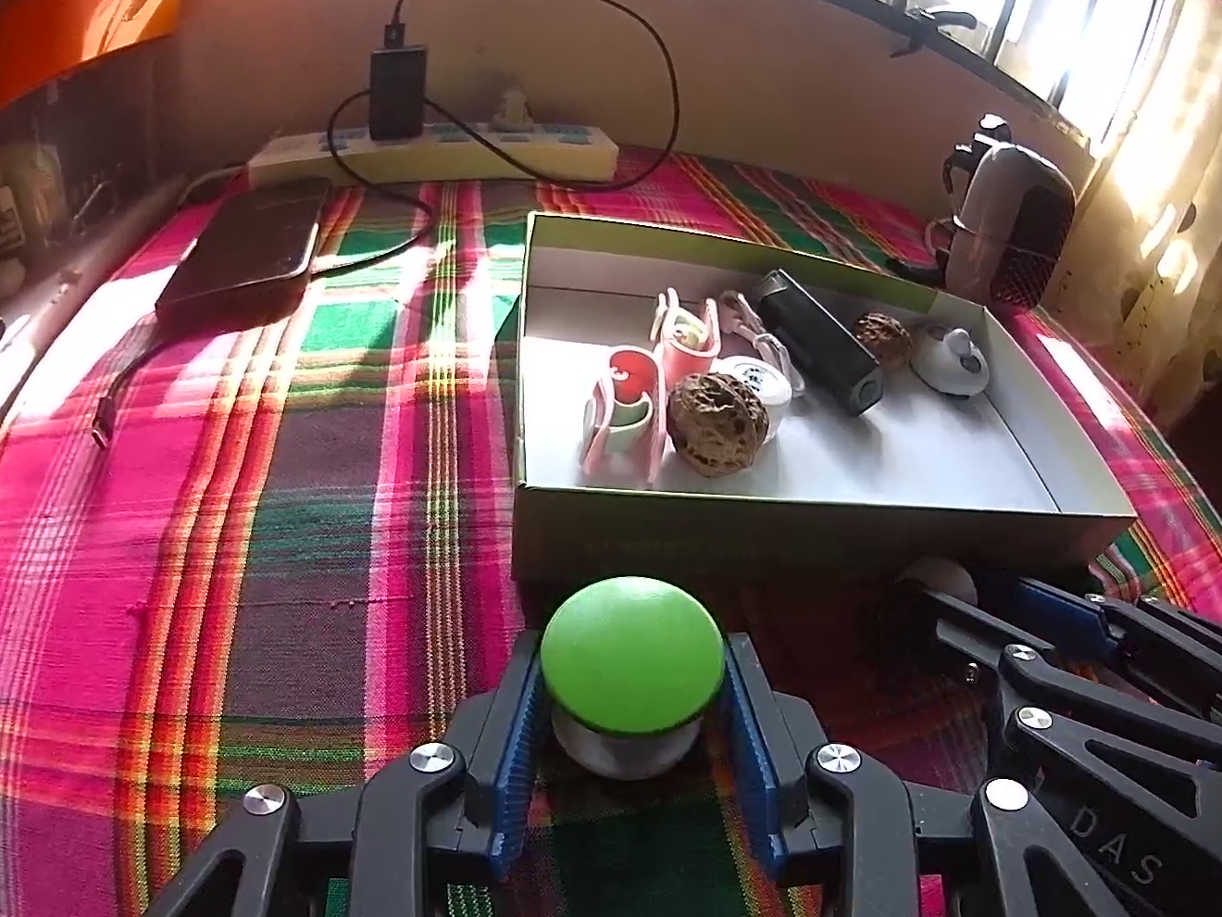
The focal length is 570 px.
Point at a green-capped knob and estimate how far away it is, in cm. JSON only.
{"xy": [631, 650], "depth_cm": 10.2}
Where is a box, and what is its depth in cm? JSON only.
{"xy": [997, 479], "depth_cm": 21.3}
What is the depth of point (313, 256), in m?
0.21
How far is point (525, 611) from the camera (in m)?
0.14
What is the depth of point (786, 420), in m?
0.20
